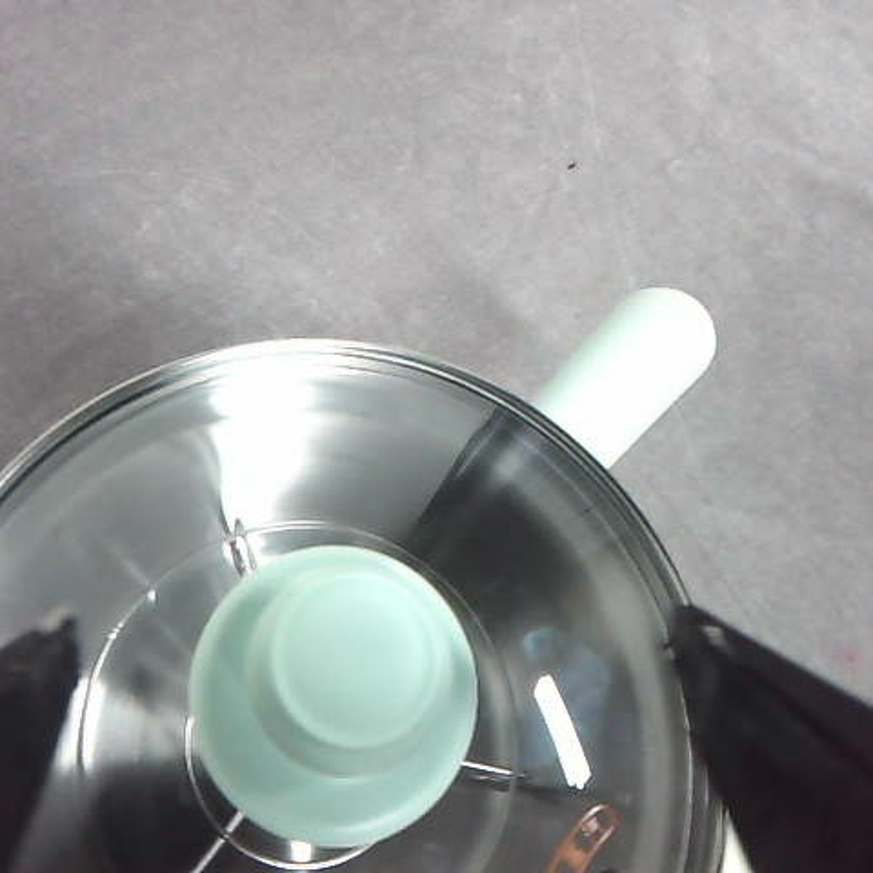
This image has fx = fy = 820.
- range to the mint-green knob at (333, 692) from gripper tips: 1 cm.
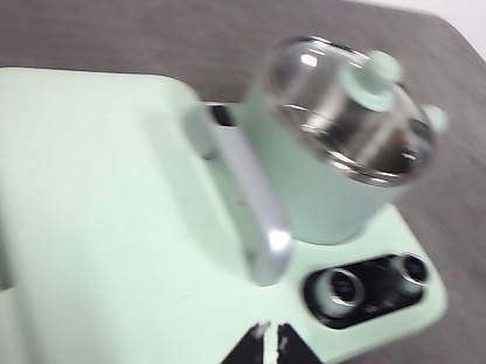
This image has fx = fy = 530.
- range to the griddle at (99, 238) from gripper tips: 22 cm.
